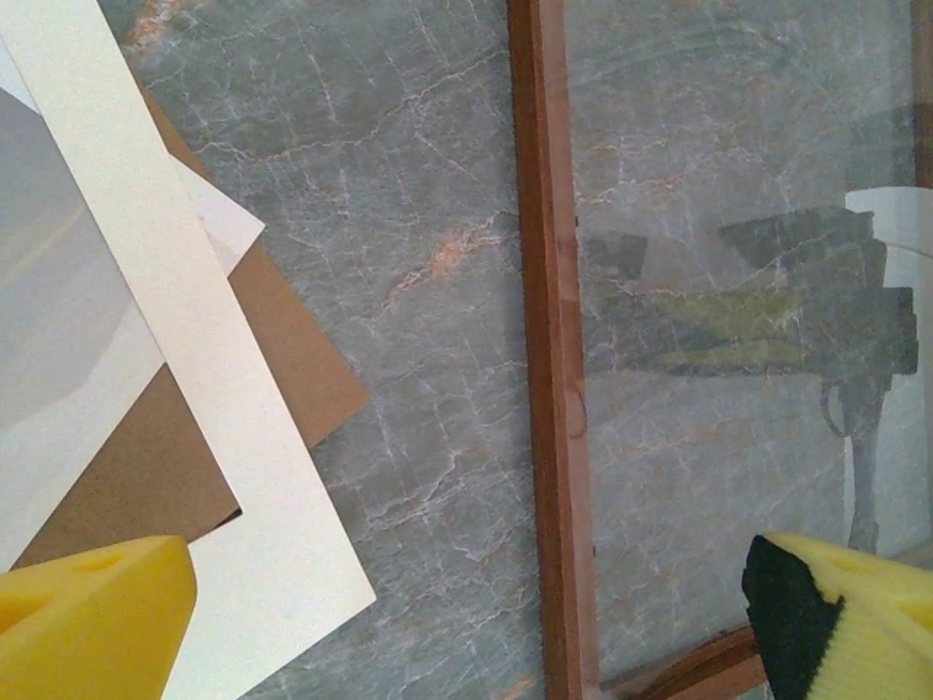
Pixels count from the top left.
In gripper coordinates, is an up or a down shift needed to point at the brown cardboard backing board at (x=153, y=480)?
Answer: down
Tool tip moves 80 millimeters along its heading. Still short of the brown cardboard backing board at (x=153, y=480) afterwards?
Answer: nope
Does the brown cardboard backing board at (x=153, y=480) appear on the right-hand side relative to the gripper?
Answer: nope
